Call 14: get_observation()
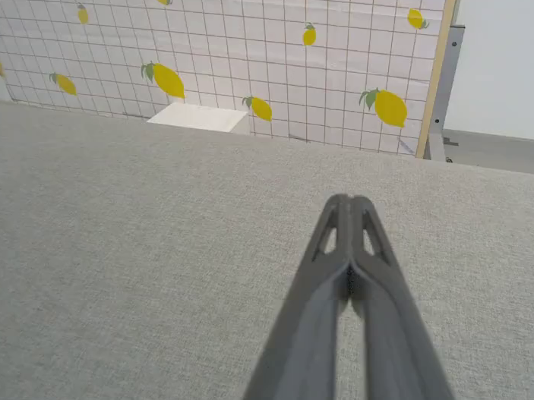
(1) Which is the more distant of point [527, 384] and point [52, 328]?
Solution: point [52, 328]
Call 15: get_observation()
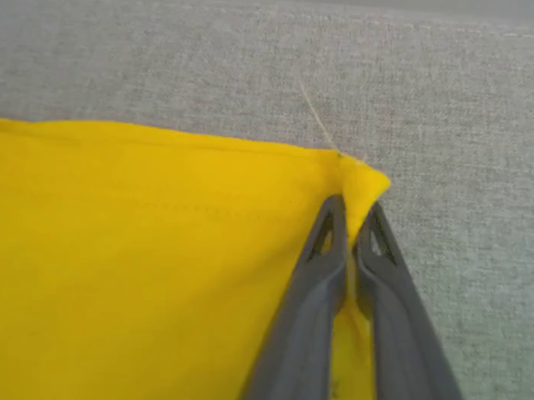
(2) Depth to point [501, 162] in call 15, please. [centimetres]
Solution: 11.1
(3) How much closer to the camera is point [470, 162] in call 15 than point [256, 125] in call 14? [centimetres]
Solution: 92.3
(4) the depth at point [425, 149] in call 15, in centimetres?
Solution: 11.1
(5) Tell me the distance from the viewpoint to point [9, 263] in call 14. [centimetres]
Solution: 31.6
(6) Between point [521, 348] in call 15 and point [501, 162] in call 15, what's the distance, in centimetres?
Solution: 6.1
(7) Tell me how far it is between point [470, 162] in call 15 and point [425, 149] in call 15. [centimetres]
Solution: 1.6
